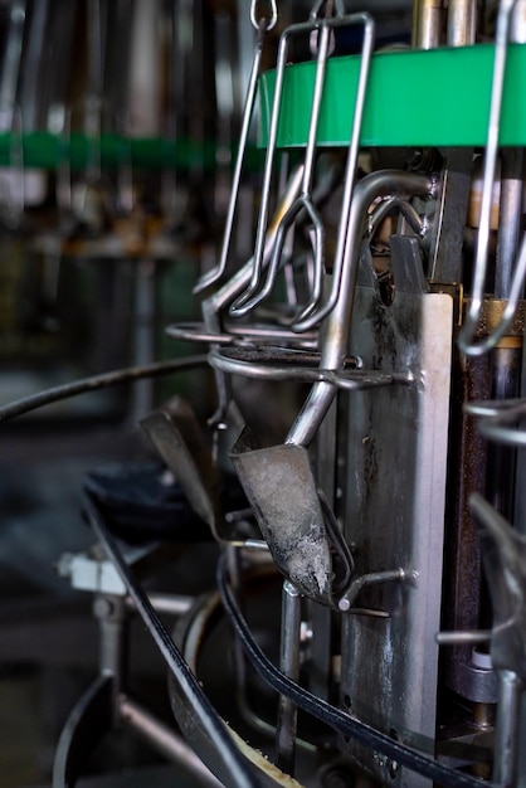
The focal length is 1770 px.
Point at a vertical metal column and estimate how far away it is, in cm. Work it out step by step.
Position in the image: (288, 671)
Edge pixels: (286, 769), (291, 583)
Span in pixels = √((291 − 286)² + (769 − 583)²) = 186 px
Physical span ≈ 13.0 cm
Depth = focal length × physical span / span in pixels = 1770 × 13.0 / 186 = 123.7 cm
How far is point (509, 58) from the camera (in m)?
1.064
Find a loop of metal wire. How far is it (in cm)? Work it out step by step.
Position in the image: (306, 194)
Edge pixels: (293, 327), (339, 10)
Span in pixels = √((339 − 293)² + (327 − 10)²) = 320 px
Physical span ≈ 21.4 cm
Depth = focal length × physical span / span in pixels = 1770 × 21.4 / 320 = 118.4 cm
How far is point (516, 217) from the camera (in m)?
1.226
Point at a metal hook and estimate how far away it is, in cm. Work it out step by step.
Position in the image: (347, 183)
Edge pixels: (310, 329), (370, 16)
Span in pixels = √((370 − 310)² + (329 − 16)²) = 319 px
Physical span ≈ 20.6 cm
Depth = focal length × physical span / span in pixels = 1770 × 20.6 / 319 = 114.3 cm
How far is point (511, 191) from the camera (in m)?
1.222
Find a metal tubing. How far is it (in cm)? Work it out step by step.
Position in the image: (347, 291)
Edge pixels: (300, 444), (390, 170)
Span in pixels = √((390 − 300)² + (444 − 170)²) = 288 px
Physical span ≈ 19.1 cm
Depth = focal length × physical span / span in pixels = 1770 × 19.1 / 288 = 117.4 cm
